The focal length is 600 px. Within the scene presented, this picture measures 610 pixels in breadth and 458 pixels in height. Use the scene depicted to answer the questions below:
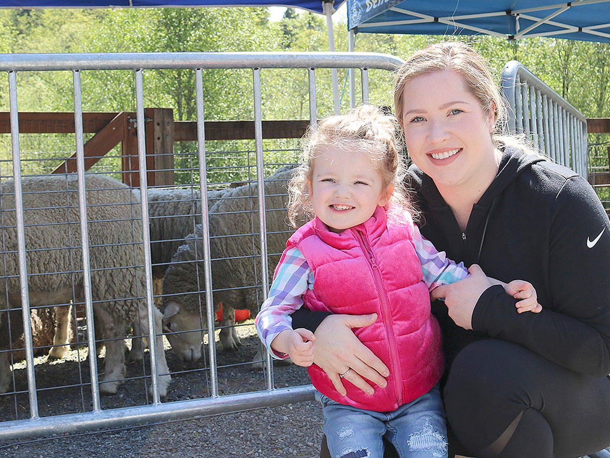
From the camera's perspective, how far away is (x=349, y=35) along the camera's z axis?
7.16 meters

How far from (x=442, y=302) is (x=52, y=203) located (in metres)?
3.15

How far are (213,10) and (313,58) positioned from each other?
2237cm

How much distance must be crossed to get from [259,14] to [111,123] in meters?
23.4

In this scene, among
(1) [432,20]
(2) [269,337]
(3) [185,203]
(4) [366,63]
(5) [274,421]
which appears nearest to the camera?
(2) [269,337]

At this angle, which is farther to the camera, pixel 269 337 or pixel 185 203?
pixel 185 203

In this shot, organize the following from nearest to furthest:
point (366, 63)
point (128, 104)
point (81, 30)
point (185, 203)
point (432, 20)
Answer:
point (366, 63), point (185, 203), point (432, 20), point (128, 104), point (81, 30)

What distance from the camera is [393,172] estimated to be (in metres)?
2.01

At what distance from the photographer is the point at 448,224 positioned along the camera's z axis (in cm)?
211

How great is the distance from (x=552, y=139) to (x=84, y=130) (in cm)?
389

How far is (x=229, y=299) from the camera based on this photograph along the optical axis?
5.12 metres

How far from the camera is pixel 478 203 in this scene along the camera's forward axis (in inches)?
78.3

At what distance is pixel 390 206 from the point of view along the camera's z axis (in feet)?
6.83

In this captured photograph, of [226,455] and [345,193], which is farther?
[226,455]

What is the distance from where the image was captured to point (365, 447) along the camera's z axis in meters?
1.77

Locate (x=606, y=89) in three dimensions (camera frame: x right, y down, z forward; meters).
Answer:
(9.92, -4.58, 19.96)

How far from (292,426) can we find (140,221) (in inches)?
81.7

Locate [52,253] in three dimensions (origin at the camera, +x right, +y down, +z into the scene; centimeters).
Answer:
(-182, 18, 428)

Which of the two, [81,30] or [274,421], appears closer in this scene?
[274,421]

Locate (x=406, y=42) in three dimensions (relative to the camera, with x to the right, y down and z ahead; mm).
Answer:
(3985, -7343, 23663)

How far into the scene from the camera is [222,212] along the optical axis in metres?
4.53

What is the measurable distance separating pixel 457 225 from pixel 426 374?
20.8 inches

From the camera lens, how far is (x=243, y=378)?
4.56m
